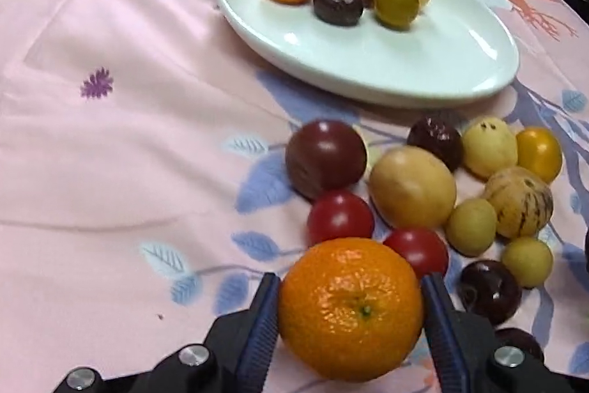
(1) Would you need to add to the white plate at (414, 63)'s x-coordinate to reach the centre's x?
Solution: No
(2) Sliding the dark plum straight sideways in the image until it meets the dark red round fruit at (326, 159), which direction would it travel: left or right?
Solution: Left
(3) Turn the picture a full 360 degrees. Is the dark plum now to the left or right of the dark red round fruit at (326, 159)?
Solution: Right
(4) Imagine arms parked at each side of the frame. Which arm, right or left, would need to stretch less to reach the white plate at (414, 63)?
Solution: Right
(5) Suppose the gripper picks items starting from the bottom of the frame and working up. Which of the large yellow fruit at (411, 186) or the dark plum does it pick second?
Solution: The large yellow fruit
